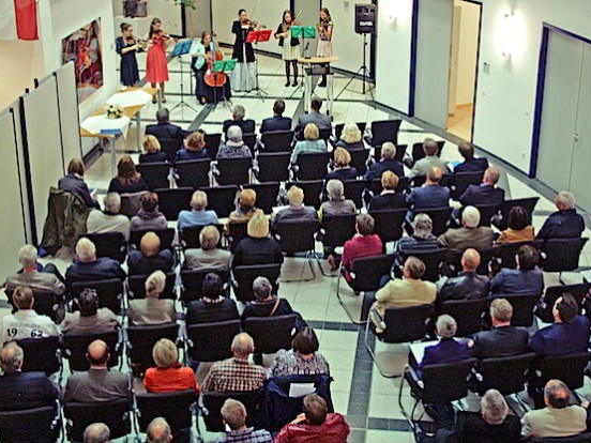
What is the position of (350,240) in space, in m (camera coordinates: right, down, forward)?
(0.62, 0.21, 10.09)

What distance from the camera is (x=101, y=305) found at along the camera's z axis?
882cm

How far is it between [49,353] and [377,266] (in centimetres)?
340

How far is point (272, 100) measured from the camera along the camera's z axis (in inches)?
740

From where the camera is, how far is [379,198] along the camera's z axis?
1063 centimetres

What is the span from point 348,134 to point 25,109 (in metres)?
4.40

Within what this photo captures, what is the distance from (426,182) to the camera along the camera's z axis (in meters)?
11.1

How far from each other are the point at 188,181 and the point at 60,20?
3.64m

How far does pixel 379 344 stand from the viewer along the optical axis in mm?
9417

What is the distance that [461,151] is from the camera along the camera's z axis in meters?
12.0

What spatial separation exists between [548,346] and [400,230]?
3.26 metres

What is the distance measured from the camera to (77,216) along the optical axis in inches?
444

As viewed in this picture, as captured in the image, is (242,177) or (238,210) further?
(242,177)

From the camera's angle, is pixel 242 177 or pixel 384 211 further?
pixel 242 177

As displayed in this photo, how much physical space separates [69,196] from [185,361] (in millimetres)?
3301

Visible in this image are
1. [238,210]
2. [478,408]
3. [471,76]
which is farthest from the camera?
[471,76]

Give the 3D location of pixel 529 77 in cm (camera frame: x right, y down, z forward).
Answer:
(369, -227, 1415)

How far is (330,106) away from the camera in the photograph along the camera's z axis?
17679 mm

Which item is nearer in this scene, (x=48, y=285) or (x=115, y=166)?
(x=48, y=285)

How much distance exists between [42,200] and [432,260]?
548cm

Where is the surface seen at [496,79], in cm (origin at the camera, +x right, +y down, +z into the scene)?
(340, -240, 1519)

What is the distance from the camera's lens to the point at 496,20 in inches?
589

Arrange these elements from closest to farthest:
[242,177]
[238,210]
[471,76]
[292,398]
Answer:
1. [292,398]
2. [238,210]
3. [242,177]
4. [471,76]
